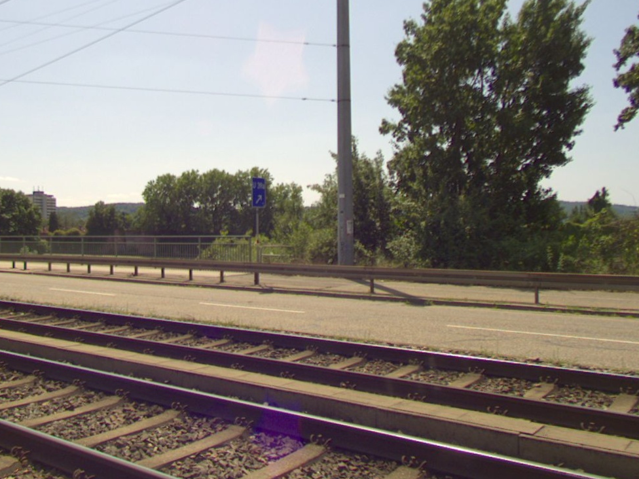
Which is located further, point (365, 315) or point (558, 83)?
point (558, 83)

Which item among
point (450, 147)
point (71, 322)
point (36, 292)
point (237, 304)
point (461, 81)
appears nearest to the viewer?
point (71, 322)

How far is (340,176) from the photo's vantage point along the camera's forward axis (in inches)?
1108

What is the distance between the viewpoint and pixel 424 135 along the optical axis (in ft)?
77.3

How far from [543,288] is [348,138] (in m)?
9.07

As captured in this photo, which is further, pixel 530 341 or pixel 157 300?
pixel 157 300

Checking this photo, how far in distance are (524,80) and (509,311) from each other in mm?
12446

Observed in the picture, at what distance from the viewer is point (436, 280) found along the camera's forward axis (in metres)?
16.8

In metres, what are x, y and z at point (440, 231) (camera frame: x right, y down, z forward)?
(3.62, -0.24, 21.13)

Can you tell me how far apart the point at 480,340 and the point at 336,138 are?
43.9 ft

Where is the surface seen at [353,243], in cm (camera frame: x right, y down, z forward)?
(106, 13, 2264)

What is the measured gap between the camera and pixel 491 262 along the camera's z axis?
68.5 feet

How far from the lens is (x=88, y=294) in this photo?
17561mm

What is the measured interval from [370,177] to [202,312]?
14.7m

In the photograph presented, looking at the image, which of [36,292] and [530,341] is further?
[36,292]

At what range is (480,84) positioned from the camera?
2376 centimetres

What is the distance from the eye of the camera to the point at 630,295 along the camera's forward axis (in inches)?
702

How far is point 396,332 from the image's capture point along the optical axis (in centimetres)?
1125

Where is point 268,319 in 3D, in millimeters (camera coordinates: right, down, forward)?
(-1022, 1508, 12817)

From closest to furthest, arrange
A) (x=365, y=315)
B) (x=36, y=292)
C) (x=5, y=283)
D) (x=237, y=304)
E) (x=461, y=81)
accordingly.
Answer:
(x=365, y=315), (x=237, y=304), (x=36, y=292), (x=5, y=283), (x=461, y=81)

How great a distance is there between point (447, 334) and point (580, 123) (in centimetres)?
1572

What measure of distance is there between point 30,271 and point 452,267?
57.5ft

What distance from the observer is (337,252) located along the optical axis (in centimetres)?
2317
